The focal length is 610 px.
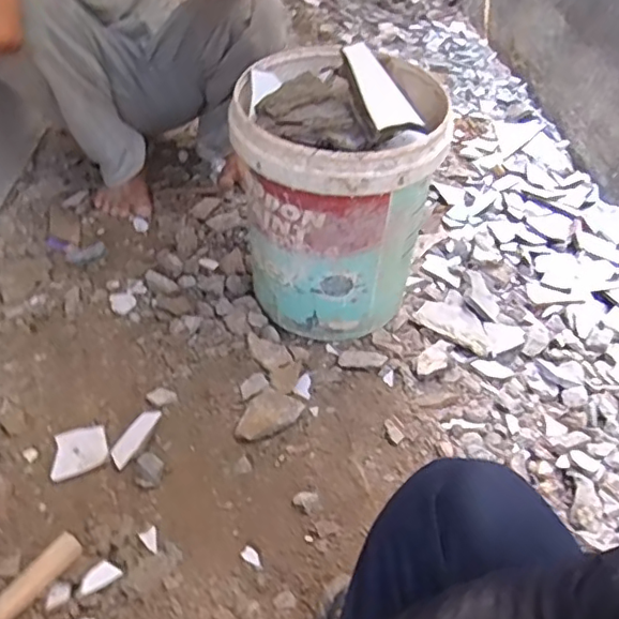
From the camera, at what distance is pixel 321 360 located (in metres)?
0.960

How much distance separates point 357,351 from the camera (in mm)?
966

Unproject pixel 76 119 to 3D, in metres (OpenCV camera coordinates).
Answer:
(-0.392, -0.320, 1.026)

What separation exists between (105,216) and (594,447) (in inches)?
36.79

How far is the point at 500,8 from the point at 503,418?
59.50 inches

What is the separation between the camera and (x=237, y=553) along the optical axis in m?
0.751

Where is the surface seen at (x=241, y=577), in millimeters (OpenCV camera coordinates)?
(-81, 320, 728)

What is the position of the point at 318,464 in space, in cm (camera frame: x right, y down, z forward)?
(1.3, 21.4, 84.3)

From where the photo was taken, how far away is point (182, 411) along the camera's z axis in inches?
34.78

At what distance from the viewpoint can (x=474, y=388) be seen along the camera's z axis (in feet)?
3.193

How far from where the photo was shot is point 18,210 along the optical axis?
1139mm

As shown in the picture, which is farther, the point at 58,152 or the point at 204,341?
the point at 58,152

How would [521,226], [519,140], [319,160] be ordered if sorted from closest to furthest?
1. [319,160]
2. [521,226]
3. [519,140]

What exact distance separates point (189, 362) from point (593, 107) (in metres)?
1.081

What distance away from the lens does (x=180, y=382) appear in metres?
0.917

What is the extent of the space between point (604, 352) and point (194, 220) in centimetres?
78.0

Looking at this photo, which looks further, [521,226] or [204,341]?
[521,226]

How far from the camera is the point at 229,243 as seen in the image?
3.717ft

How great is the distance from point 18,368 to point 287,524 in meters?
0.462

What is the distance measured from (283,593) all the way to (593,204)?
3.497ft

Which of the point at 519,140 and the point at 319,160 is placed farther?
the point at 519,140

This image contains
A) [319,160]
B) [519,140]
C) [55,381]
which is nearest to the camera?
[319,160]

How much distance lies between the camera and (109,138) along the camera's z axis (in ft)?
3.653
